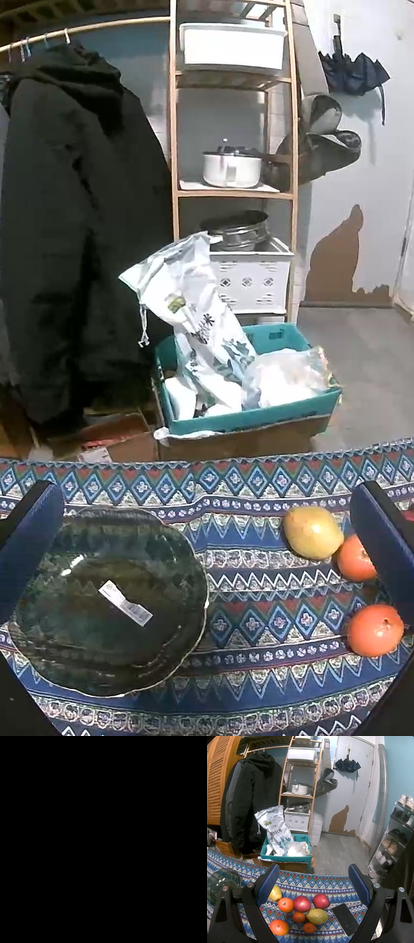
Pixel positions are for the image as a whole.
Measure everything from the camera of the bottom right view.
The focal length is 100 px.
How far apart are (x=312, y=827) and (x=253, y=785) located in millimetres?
847

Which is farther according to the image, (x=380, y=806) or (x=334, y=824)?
(x=334, y=824)

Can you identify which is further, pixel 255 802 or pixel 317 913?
pixel 255 802

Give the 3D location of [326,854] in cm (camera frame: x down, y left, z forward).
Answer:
(20.1, -21.0, 124.9)

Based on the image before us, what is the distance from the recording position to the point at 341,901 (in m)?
0.371

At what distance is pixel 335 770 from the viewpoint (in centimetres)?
123.3

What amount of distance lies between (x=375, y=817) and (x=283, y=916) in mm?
1735

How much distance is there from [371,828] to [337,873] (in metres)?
1.049

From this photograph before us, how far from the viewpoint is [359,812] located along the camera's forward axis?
1602 millimetres

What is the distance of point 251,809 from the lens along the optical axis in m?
0.604

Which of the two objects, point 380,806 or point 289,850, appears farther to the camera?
point 380,806

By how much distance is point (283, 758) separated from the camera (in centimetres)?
78.1

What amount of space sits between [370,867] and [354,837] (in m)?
0.848

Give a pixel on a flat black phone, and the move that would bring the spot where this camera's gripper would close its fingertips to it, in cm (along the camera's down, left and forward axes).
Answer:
(344,918), offset (29.0, -13.0, 15.5)

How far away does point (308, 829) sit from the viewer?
2.865 feet

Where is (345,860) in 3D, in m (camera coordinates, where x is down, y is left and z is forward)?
(0.275, -0.443, 1.182)

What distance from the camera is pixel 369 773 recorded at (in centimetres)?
121.3

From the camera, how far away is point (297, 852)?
2.172ft
